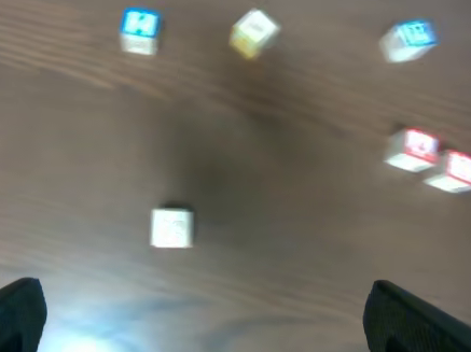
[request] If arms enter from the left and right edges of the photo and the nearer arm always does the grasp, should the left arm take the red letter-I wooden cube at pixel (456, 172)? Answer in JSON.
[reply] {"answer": "no"}
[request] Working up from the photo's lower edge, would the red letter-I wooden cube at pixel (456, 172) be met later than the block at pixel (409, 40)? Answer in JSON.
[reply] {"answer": "no"}
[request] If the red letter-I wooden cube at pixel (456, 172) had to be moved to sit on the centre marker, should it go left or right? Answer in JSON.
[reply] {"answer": "left"}
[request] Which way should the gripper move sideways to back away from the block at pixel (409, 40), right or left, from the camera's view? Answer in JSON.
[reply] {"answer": "left"}
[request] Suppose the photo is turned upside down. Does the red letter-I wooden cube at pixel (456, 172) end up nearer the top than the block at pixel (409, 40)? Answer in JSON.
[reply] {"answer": "yes"}
